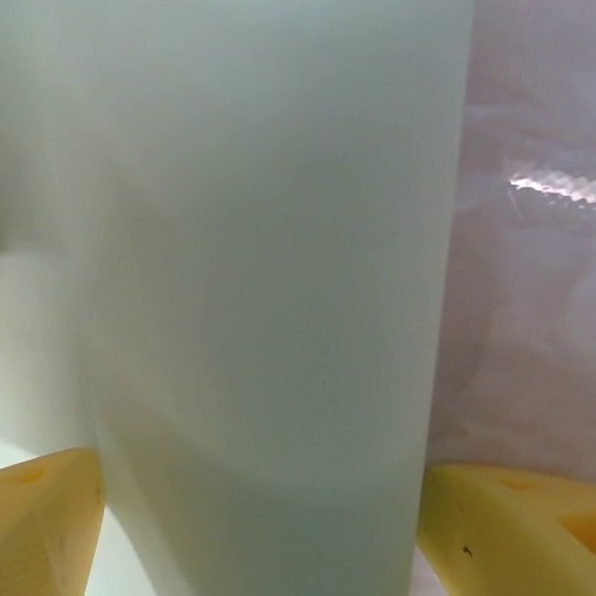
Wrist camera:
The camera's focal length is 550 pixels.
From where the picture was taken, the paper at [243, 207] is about 68 mm away.
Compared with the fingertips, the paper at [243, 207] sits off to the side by 4 mm to the left.
